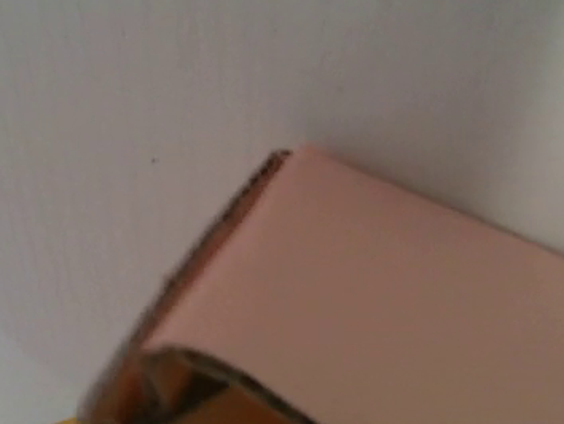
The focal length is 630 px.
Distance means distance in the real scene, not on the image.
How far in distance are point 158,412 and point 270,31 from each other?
3.9 centimetres

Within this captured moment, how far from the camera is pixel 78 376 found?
0.122m

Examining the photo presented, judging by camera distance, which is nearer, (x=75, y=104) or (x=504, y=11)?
(x=504, y=11)

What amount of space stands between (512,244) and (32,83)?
0.065 m

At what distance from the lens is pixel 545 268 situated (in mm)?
67

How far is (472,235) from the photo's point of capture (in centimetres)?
6.9

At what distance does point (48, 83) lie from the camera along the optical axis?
3.28 inches

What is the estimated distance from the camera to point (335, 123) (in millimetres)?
68

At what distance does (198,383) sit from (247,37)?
3.6cm

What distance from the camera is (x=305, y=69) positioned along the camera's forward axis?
0.214 ft

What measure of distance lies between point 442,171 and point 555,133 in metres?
0.011

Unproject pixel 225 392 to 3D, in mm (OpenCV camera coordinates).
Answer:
(-6, 19, 64)

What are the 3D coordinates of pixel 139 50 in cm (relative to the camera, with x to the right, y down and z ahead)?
(-1.7, -1.9, 7.3)

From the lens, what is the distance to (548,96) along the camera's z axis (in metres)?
0.058

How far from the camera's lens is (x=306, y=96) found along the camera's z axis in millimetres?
67

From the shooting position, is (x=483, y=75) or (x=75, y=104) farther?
(x=75, y=104)
